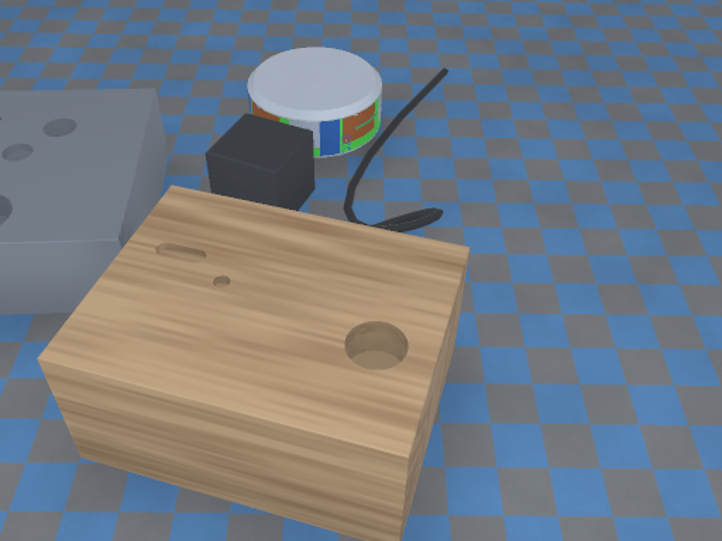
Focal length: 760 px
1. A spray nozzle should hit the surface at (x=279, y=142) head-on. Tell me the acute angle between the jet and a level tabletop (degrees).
90
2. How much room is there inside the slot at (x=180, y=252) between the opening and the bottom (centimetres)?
0.4
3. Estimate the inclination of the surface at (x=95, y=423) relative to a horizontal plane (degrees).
90
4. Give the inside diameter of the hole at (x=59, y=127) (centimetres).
1.8
